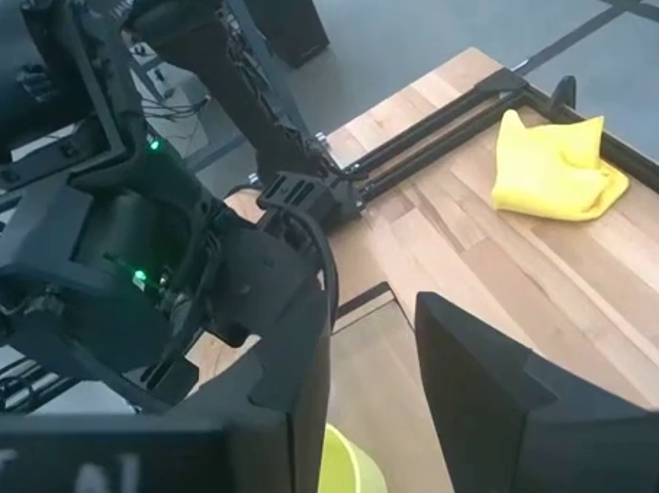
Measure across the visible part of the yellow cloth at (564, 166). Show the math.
Physical span ≈ 15.0 cm
Edges: (497, 161), (618, 171)
Span in the image = √((618 − 497)² + (171 − 161)²) = 121 px
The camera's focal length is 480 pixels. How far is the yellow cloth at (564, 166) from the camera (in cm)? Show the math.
Distance = focal length × physical span / span in the image = 480 × 15.0 / 121 = 59.5 cm
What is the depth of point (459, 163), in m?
0.730
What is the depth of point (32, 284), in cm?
19.2
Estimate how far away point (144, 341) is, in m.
0.222
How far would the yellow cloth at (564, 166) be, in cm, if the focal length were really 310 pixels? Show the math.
Distance = focal length × physical span / span in the image = 310 × 15.0 / 121 = 38.4 cm
